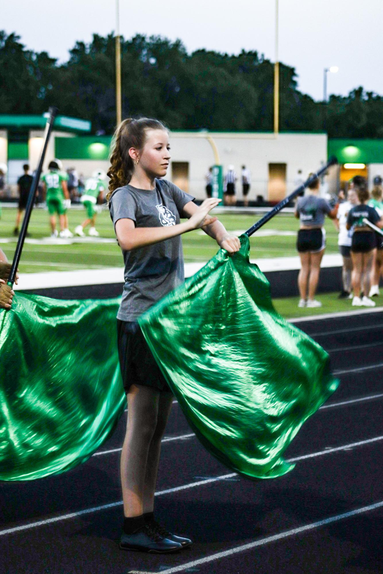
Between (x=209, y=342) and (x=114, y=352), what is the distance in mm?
756

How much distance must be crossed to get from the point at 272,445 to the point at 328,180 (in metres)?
55.9

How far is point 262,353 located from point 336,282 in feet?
39.9

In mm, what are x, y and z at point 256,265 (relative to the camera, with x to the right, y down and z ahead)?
(308, -102, 4191)

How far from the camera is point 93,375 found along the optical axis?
451 centimetres

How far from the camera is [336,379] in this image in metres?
4.30

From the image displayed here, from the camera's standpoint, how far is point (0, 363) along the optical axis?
4266 millimetres

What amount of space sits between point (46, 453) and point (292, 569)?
135cm

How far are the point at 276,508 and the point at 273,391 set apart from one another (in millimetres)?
838

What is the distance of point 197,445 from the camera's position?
5.86m

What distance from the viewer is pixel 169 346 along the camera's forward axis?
3.84m

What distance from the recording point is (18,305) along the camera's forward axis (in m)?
4.33

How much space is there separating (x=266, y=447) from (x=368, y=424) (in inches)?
101

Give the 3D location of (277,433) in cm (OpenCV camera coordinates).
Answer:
(39, 67, 403)

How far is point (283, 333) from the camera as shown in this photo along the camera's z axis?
13.7 ft

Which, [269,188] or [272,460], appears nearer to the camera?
[272,460]

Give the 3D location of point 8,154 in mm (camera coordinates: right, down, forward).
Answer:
(-12208, -8880, 58875)

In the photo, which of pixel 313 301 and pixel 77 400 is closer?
pixel 77 400

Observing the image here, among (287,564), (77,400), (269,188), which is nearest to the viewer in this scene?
(287,564)

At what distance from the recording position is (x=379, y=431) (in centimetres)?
612

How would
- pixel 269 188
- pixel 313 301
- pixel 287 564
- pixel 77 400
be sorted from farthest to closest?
pixel 269 188
pixel 313 301
pixel 77 400
pixel 287 564

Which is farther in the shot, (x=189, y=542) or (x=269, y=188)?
(x=269, y=188)

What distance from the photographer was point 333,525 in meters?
4.29
